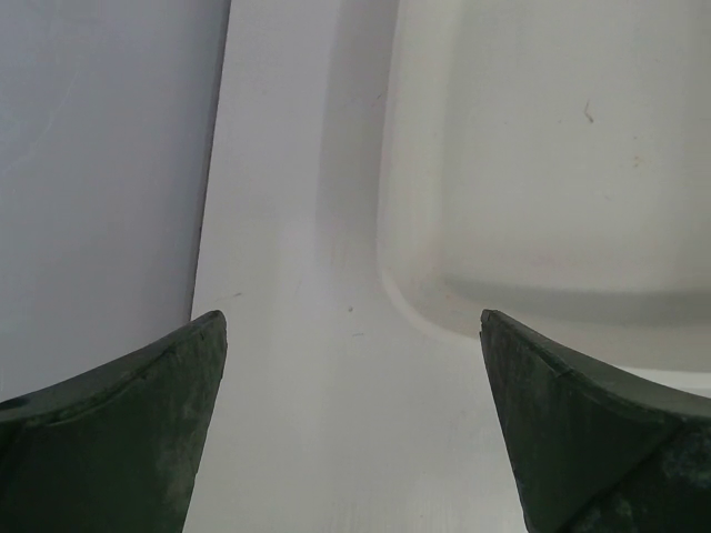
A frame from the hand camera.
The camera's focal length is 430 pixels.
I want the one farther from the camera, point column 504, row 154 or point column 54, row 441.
point column 504, row 154

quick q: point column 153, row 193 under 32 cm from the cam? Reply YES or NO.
NO.

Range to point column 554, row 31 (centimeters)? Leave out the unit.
34.1

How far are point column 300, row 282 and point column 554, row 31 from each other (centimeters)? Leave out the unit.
29.2

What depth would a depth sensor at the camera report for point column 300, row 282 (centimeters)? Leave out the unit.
38.1

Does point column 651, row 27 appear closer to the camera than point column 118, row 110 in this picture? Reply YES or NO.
YES.

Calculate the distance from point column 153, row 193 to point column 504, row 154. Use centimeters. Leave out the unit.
32.2

